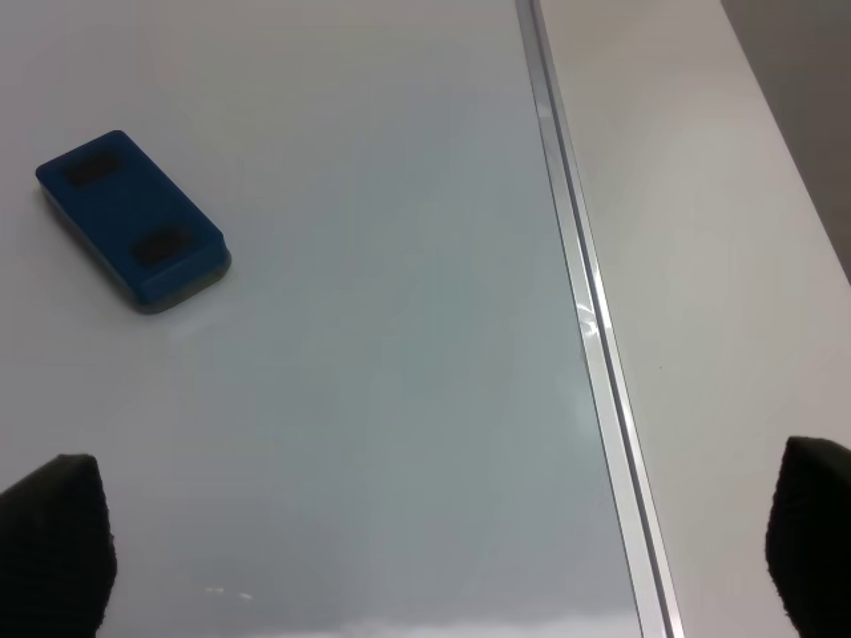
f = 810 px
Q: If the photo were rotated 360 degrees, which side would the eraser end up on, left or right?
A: left
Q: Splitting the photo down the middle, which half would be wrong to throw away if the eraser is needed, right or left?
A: left
